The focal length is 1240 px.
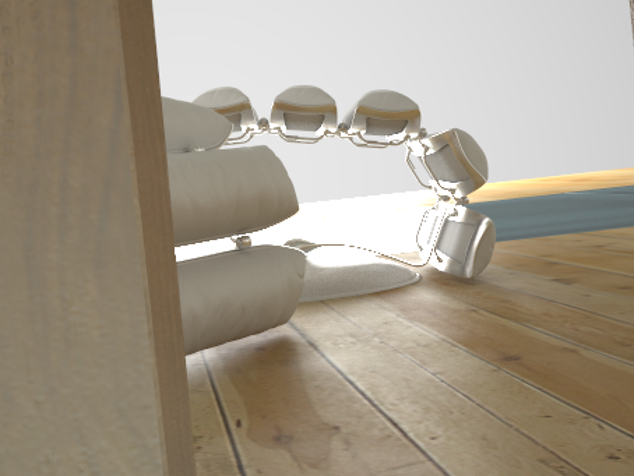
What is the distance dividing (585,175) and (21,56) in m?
8.08

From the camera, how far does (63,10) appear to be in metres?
0.27

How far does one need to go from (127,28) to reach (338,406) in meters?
0.76

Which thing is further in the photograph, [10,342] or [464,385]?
[464,385]

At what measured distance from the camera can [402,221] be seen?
492cm

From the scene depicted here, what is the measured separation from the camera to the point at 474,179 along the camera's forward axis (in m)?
2.40

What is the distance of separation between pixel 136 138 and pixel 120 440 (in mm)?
419

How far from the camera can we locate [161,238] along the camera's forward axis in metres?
0.69

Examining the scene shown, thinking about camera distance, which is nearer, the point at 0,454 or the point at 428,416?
the point at 0,454

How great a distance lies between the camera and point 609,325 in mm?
1749

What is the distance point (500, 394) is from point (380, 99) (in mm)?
1129

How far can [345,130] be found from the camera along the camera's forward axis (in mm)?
2510

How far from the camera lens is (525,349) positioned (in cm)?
162

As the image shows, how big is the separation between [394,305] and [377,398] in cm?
84

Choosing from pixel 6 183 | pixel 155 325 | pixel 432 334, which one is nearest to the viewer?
pixel 6 183

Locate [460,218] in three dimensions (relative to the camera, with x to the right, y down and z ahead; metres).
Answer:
(0.28, -0.04, 2.46)

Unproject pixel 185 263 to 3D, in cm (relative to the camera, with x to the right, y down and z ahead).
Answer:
(-19, 4, 175)

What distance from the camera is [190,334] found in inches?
65.8

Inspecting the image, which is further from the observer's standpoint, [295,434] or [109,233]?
[295,434]

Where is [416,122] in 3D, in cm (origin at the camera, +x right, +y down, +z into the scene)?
(19, -22, 240)

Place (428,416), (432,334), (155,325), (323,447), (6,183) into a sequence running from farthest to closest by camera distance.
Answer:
(432,334)
(428,416)
(323,447)
(155,325)
(6,183)

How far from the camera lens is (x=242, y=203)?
1805 mm

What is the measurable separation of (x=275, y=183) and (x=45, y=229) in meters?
1.63
